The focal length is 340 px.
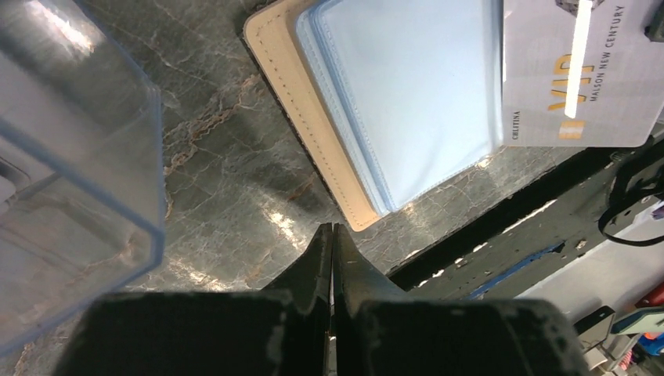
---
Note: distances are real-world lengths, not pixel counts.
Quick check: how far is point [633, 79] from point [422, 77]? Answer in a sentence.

In the real scene, point [633, 79] and point [422, 77] are separated by 7.4 centimetres, point to point.

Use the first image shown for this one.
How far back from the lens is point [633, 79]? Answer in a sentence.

The camera is separated from point [633, 79] by 11.8 centimetres.

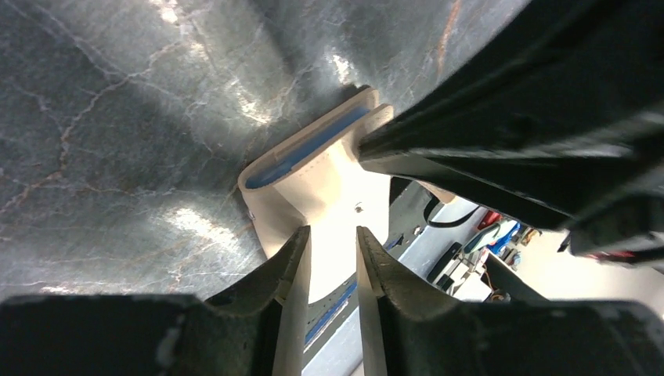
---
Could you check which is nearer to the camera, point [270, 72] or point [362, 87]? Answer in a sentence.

Comparing point [270, 72] with point [362, 87], the nearer to the camera is point [270, 72].

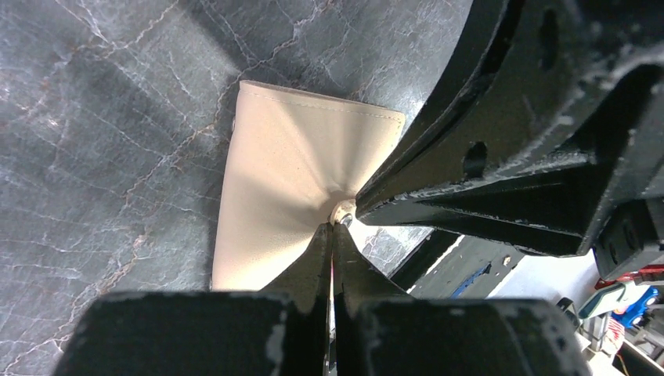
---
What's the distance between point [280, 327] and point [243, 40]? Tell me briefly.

Straight-line distance, point [280, 327] to point [243, 40]: 11.1 centimetres.

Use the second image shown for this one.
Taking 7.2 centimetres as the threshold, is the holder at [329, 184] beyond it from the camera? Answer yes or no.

Yes

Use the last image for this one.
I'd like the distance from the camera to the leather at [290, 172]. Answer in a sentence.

Along the camera's viewing axis, the leather at [290, 172] is 13.5 centimetres out.

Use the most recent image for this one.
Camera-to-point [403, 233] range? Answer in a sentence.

Point [403, 233] lies at roughly 21.9 centimetres from the camera.

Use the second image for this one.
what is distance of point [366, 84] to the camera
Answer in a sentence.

From where the picture was taken, point [366, 84] is about 15.0 centimetres away.

